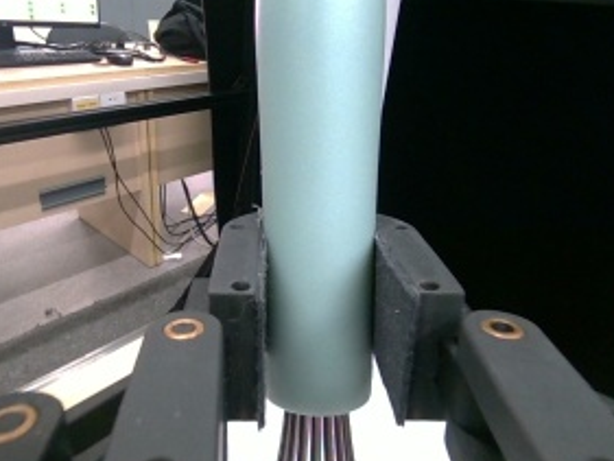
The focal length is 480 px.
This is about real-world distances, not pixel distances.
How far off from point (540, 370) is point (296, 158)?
0.053 meters

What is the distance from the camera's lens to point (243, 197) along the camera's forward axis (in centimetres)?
137.9

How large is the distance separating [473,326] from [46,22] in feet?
5.929

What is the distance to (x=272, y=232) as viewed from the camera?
0.096 metres

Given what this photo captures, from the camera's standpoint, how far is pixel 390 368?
90 millimetres

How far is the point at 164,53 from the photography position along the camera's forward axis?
1.675 metres

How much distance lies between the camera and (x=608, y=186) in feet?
3.025

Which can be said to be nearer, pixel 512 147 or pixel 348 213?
pixel 348 213

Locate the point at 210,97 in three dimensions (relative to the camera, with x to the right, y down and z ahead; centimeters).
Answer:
(-26.4, -36.3, 127.4)

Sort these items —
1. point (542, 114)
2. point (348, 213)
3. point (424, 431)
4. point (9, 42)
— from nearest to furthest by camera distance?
point (348, 213) → point (424, 431) → point (542, 114) → point (9, 42)

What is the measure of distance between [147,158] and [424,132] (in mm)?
939

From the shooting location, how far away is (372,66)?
9.2 cm

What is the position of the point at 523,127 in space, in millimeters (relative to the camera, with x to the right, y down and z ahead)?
(423, -203, 969)

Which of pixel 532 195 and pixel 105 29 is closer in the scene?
pixel 532 195

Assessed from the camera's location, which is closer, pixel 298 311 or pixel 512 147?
pixel 298 311

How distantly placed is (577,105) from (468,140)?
20.3cm

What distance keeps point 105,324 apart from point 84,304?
0.434ft

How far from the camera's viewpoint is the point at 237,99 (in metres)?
1.327

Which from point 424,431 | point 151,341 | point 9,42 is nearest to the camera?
point 151,341

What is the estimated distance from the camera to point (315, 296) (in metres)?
0.095

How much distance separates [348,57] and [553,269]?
41.60 inches

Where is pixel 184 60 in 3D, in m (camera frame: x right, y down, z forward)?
(-0.431, -0.598, 1.627)

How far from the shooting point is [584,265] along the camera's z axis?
0.981m
